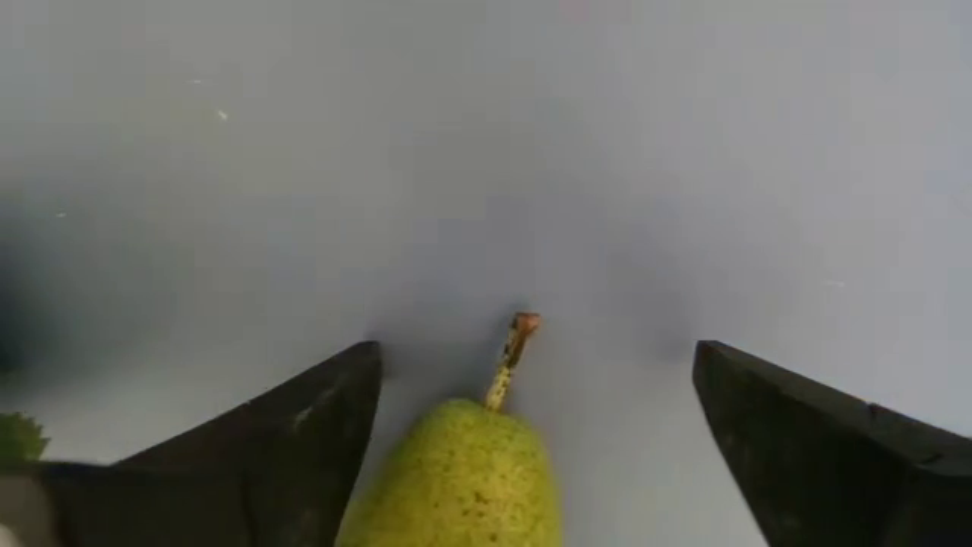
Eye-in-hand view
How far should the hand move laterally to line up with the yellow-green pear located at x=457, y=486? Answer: left by 1.6 centimetres
